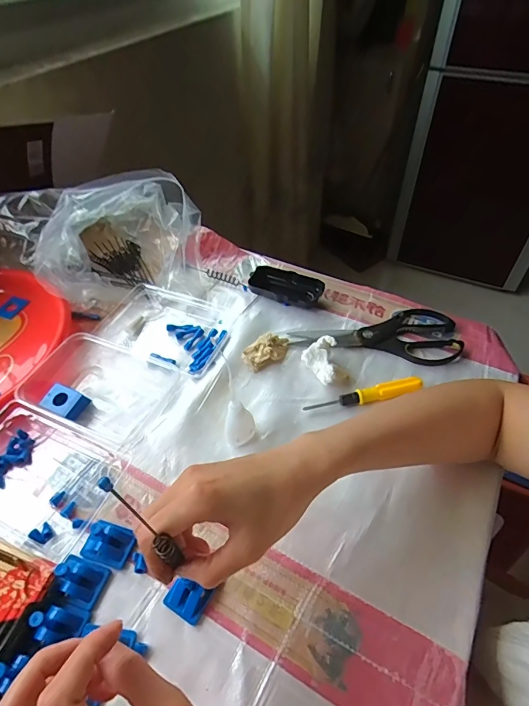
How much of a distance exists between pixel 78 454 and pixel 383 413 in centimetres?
32.5

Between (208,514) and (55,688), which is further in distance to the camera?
(208,514)

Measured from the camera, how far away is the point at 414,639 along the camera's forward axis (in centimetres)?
32.4

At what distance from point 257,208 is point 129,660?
1.62 m

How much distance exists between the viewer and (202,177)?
1.61 metres

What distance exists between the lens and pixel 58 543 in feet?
1.26

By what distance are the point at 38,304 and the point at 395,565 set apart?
582 mm

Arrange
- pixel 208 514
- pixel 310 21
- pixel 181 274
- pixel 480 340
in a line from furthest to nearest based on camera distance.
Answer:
pixel 310 21 > pixel 181 274 > pixel 480 340 > pixel 208 514

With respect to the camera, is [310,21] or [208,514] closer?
[208,514]

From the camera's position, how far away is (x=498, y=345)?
1.793ft

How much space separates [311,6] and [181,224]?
1011mm

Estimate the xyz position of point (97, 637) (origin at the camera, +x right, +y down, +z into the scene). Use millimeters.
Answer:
(-88, 149, 212)

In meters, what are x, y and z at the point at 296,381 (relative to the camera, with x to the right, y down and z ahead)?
(0.040, 0.036, 0.505)

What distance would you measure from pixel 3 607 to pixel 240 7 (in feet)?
4.57

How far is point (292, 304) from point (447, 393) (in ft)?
0.87

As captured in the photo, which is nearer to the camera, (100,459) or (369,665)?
(369,665)

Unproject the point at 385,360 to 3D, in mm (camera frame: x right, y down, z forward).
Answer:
(159, 10, 531)

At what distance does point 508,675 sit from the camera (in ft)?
1.11

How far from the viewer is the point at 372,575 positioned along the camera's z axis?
1.188 feet

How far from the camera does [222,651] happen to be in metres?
0.33

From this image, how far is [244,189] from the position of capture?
5.222 feet

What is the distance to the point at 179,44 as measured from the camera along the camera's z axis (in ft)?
3.98

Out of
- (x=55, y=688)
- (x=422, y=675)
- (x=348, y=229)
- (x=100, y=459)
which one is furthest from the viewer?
(x=348, y=229)
